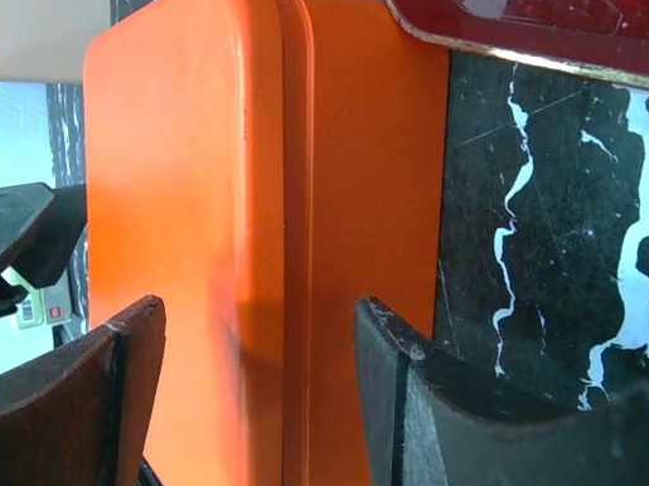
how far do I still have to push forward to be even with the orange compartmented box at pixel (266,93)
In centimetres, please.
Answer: 3.6 centimeters
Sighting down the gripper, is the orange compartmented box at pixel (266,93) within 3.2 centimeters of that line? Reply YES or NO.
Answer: NO
